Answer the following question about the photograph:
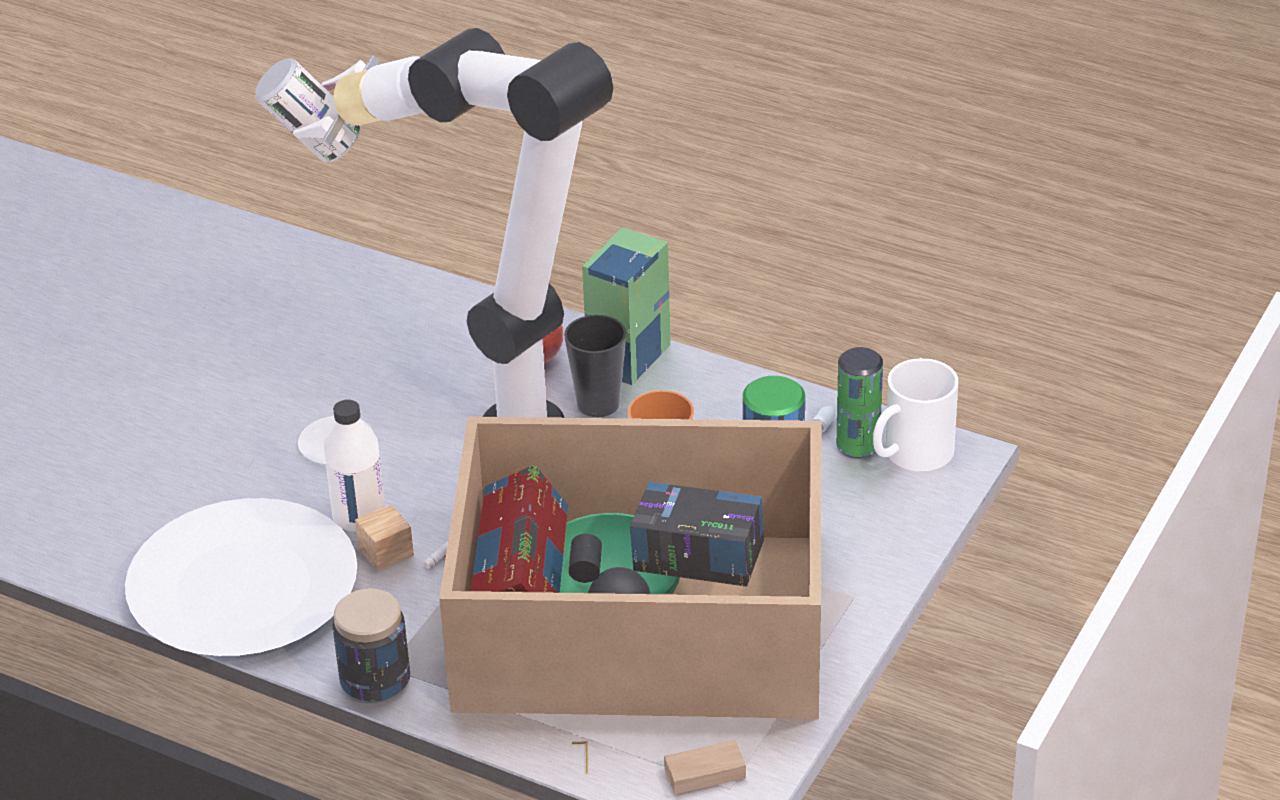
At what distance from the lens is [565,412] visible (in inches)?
134.36

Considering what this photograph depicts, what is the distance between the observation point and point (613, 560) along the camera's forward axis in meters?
3.182

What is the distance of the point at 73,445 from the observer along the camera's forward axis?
3388mm

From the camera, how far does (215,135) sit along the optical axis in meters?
5.298

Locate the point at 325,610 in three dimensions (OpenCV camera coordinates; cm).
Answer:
(-35.4, 23.7, 312.5)

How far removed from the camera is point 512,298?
3185 millimetres

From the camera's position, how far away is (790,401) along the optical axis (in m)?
3.244

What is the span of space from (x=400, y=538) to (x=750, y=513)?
0.442 metres

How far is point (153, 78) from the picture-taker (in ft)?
17.914

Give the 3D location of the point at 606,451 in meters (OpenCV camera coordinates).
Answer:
(-0.038, 0.058, 3.151)

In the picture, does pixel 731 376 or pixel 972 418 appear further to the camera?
pixel 972 418

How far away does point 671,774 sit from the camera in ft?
9.556

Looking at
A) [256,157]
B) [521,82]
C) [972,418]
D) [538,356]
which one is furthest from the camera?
[256,157]

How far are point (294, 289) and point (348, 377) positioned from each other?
0.673 feet

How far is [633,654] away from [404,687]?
10.67 inches

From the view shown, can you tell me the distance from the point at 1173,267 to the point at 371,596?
90.32 inches

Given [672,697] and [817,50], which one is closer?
[672,697]

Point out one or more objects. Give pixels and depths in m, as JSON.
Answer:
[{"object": "bottle", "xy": [352, 468], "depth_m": 3.169}, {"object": "jar", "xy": [371, 645], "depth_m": 2.977}]
